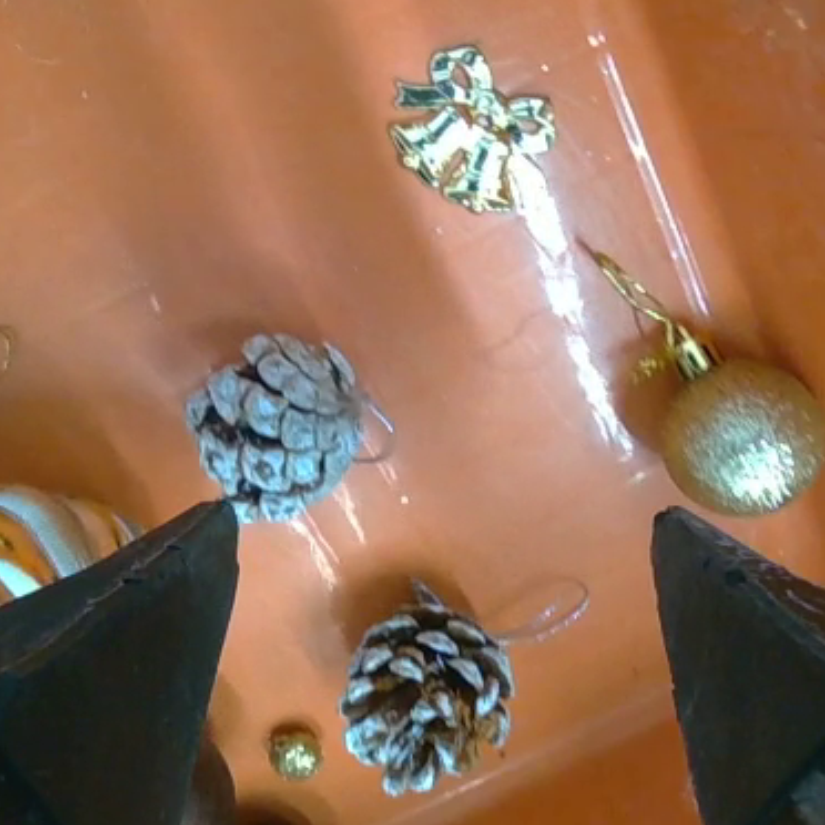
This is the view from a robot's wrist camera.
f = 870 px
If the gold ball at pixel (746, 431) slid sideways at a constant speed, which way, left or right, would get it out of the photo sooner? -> right
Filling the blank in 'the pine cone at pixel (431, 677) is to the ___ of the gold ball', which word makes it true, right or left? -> left
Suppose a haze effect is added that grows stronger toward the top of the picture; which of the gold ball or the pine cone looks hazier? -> the gold ball
